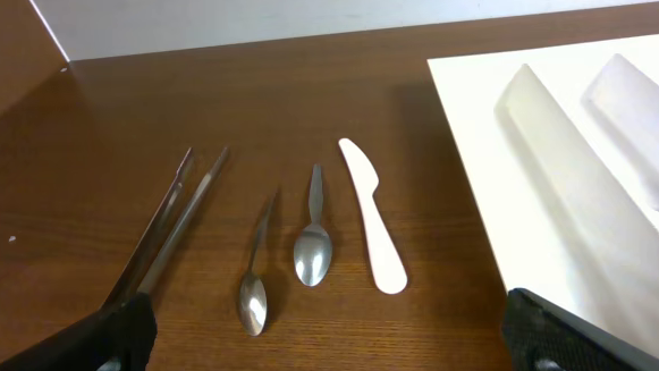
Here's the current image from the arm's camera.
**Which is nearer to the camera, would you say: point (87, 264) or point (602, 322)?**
point (602, 322)

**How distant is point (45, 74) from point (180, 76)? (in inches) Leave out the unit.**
10.2

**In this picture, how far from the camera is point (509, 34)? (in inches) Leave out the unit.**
19.8

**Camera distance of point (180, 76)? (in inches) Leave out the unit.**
21.3

